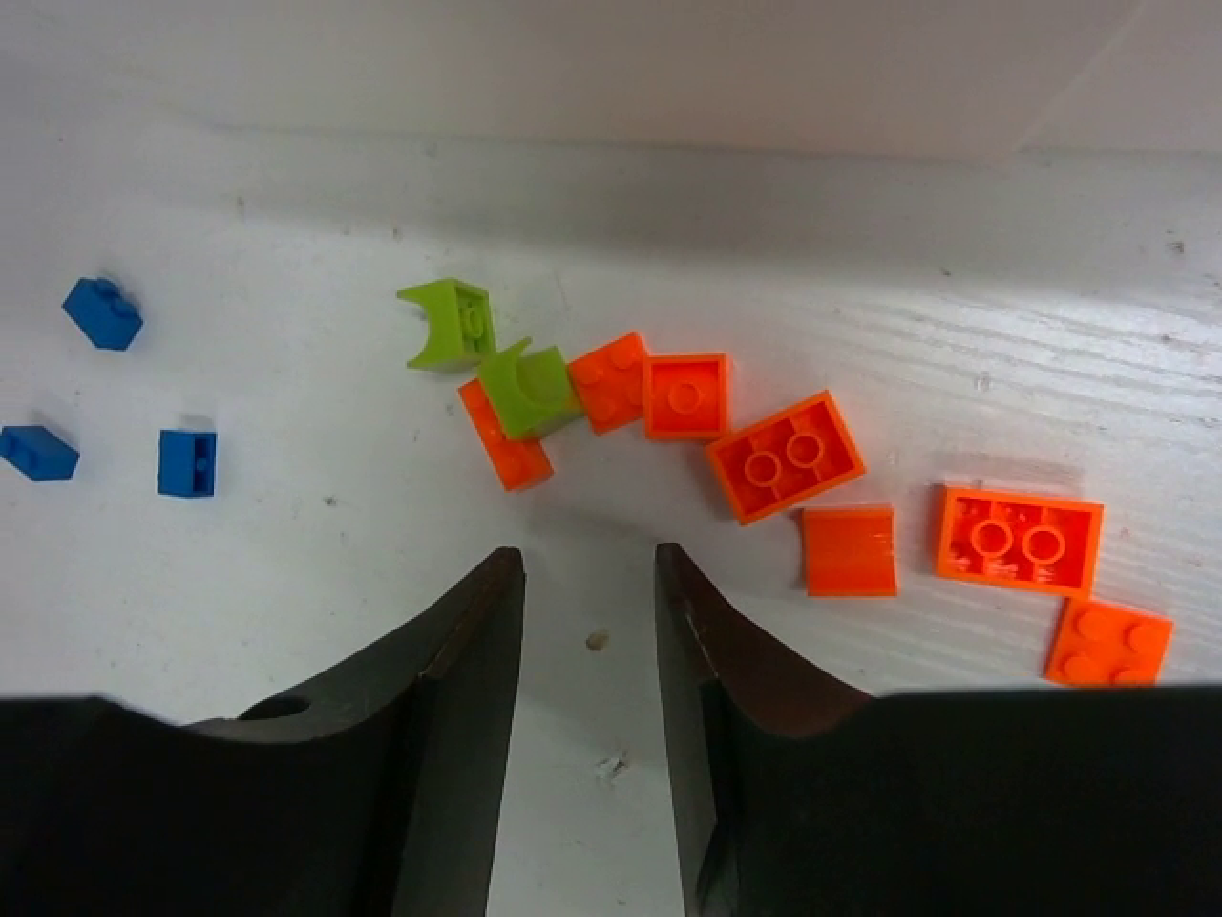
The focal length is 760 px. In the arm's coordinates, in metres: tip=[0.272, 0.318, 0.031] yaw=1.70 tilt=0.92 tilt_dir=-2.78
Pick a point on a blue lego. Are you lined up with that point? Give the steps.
Blue lego: pixel (96, 304)
Spot straight below the gripper: (600, 557)
Offset right in the image ≈ -0.125 m
Offset up in the image ≈ 0.061 m
Image right, in the arm's axes = (cos(yaw), sin(yaw)) = (cos(1.70), sin(1.70)) = (-0.129, 0.992)
Image up, in the arm's axes = (-sin(yaw), cos(yaw)) = (-0.992, -0.129)
Move = offset right × image right + offset up × image up = -0.125 × (-0.129, 0.992) + 0.061 × (-0.992, -0.129) = (-0.044, -0.132) m
New position = tip + move = (0.272, 0.318) + (-0.044, -0.132) = (0.228, 0.186) m
Length of the move = √((-0.044)² + (-0.132)²) = 0.139 m
Lined up (within 0.02 m)? 0.139 ≥ 0.02, so no
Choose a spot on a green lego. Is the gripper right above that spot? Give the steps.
Green lego: pixel (455, 306)
Spot straight below the gripper: (600, 557)
Offset right in the image ≈ -0.023 m
Offset up in the image ≈ 0.050 m
Image right, in the arm's axes = (cos(yaw), sin(yaw)) = (cos(1.70), sin(1.70)) = (-0.129, 0.992)
Image up, in the arm's axes = (-sin(yaw), cos(yaw)) = (-0.992, -0.129)
Move = offset right × image right + offset up × image up = -0.023 × (-0.129, 0.992) + 0.050 × (-0.992, -0.129) = (-0.047, -0.029) m
New position = tip + move = (0.272, 0.318) + (-0.047, -0.029) = (0.225, 0.289) m
Length of the move = √((-0.047)² + (-0.029)²) = 0.055 m
Lined up (within 0.02 m)? 0.055 ≥ 0.02, so no
